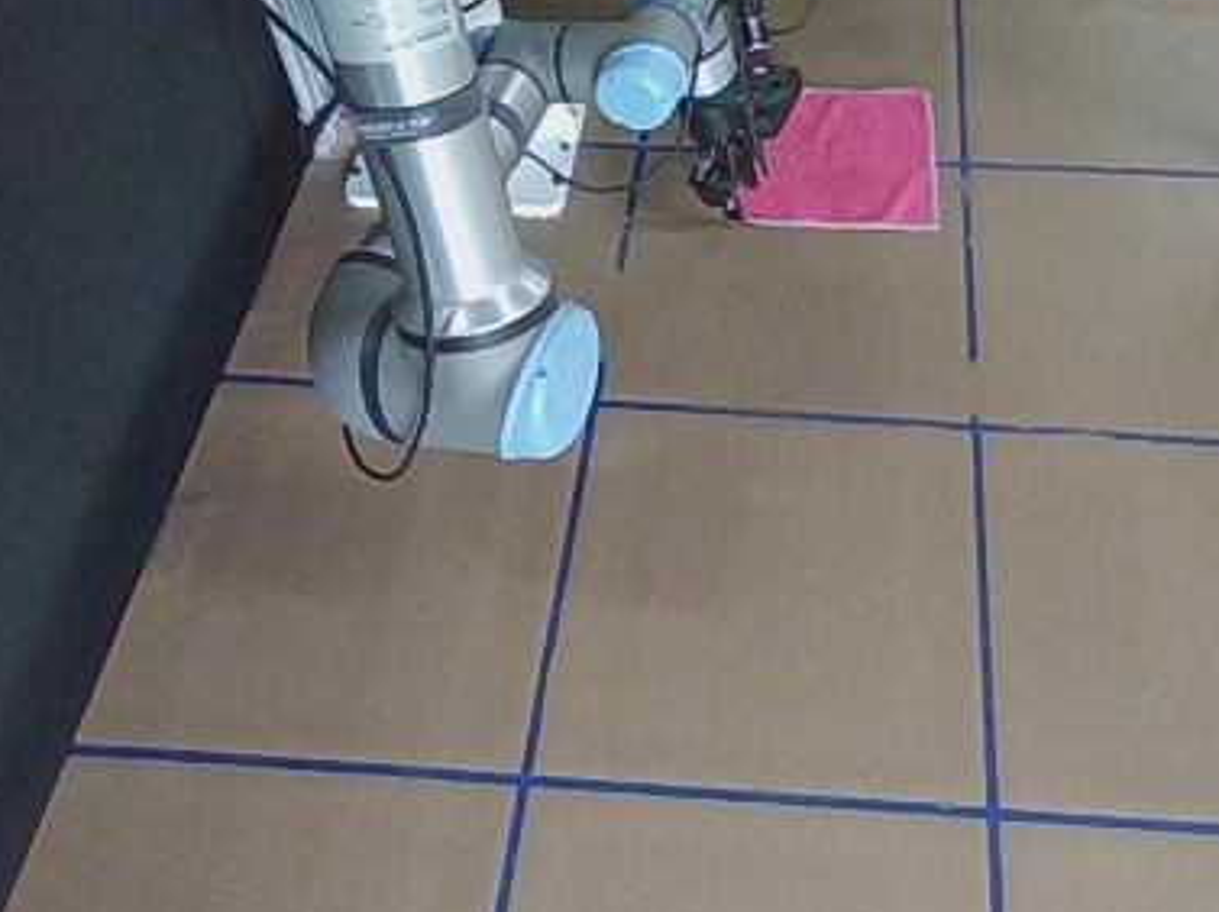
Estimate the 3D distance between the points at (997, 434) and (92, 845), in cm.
90.7
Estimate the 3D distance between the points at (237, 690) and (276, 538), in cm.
15.7
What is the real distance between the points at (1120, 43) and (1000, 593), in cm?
87.1
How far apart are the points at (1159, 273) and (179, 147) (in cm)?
111.2
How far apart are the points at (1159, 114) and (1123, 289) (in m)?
0.313
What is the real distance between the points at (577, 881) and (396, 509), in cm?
41.6
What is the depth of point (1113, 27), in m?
1.621
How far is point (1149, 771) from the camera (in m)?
1.028
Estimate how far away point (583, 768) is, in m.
1.030
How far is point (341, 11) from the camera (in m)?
0.697
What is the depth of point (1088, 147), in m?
1.479
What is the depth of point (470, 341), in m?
0.820
